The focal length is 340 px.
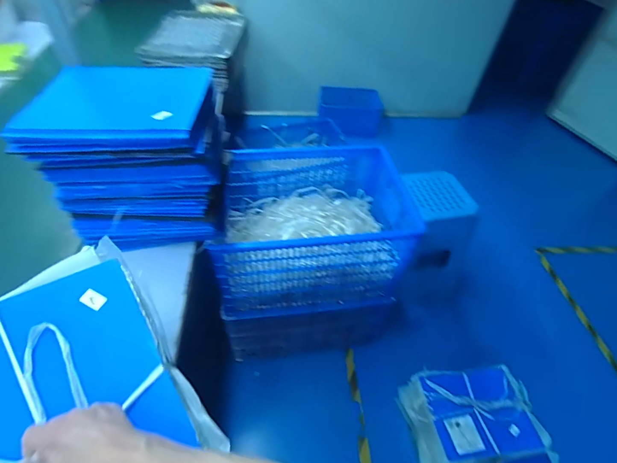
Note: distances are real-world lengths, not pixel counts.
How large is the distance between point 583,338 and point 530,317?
0.242 metres

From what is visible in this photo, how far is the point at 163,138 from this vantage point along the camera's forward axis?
2.261ft

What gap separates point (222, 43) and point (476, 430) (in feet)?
6.031

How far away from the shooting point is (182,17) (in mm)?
1570

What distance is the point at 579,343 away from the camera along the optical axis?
1.737 metres

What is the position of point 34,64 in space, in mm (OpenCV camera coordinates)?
(-1358, -827, 1691)

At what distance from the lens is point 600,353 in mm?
1667

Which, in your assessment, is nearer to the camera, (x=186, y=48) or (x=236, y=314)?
(x=236, y=314)

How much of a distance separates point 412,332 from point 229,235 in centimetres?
109.5

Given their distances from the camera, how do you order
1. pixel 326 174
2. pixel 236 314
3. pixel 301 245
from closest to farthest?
pixel 301 245, pixel 236 314, pixel 326 174

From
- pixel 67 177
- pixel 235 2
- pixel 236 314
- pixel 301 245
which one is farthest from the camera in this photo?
pixel 235 2

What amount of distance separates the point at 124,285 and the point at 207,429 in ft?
0.800

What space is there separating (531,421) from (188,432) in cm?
123.3

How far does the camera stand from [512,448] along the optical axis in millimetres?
1122

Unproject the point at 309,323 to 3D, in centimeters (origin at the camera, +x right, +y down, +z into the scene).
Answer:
(0.5, 43.6, 161.6)

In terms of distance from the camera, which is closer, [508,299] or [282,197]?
[282,197]

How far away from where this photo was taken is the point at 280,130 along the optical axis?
87.88 inches

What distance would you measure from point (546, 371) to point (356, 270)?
4.465 ft

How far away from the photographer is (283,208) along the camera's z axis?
1385mm

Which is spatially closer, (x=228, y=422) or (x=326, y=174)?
(x=228, y=422)

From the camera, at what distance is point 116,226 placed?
80.9cm

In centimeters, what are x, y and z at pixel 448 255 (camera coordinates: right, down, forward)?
(64.1, 11.0, 156.0)

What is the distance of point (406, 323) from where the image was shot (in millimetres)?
1741
